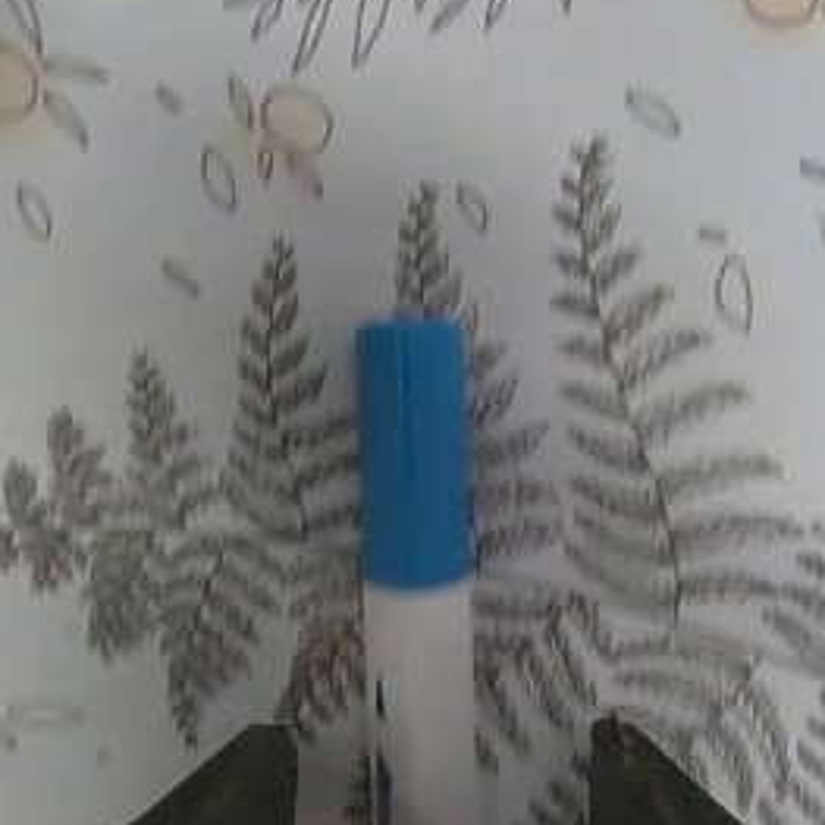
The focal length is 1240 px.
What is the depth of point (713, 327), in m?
0.14
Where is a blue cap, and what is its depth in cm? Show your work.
Position in the image: (409, 359)
Edges: (411, 322), (418, 588)
Span in the image = √((418 − 411)² + (588 − 322)²) = 266 px
Real span ≈ 2.9 cm
Depth = focal length × real span ÷ span in the image = 1240 × 2.9 ÷ 266 = 13.5 cm
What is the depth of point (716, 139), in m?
0.14
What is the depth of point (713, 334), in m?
0.14
